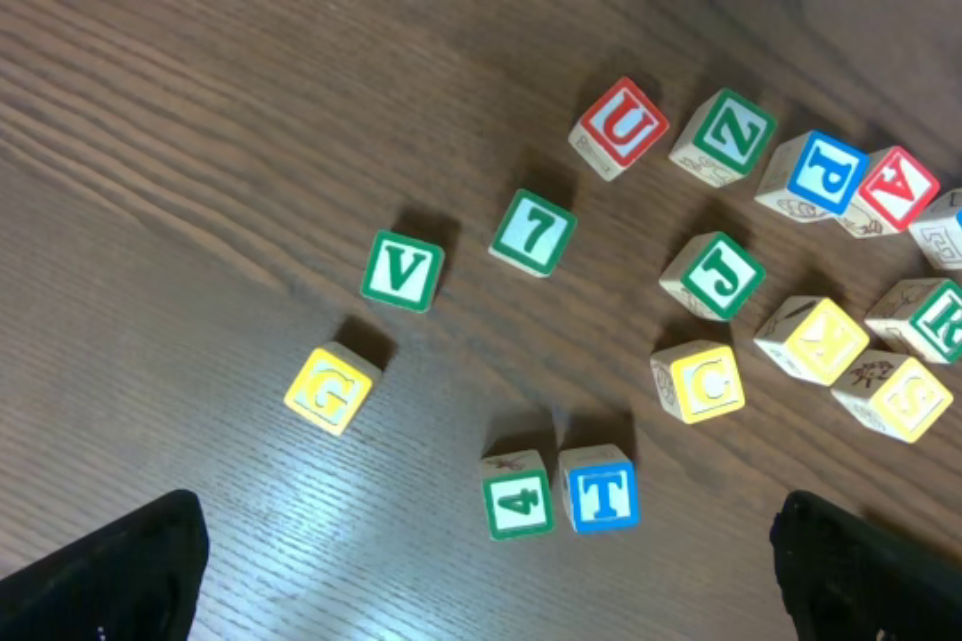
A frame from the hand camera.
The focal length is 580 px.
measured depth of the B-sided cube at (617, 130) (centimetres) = 25
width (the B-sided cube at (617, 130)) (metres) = 0.04
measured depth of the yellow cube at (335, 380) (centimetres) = 26
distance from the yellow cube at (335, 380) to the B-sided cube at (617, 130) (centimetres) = 17
